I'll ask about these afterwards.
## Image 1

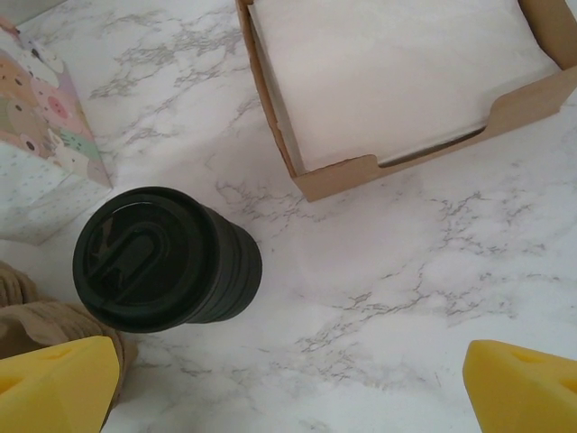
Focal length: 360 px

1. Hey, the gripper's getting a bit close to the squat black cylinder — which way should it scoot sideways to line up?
left
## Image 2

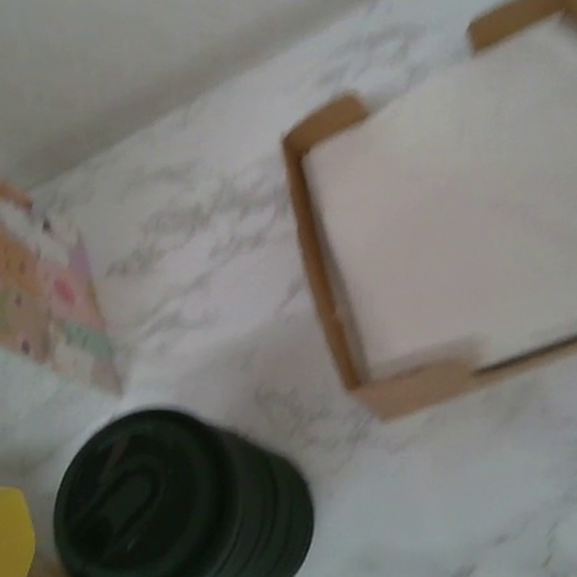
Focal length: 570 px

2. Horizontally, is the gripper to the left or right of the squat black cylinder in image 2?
right
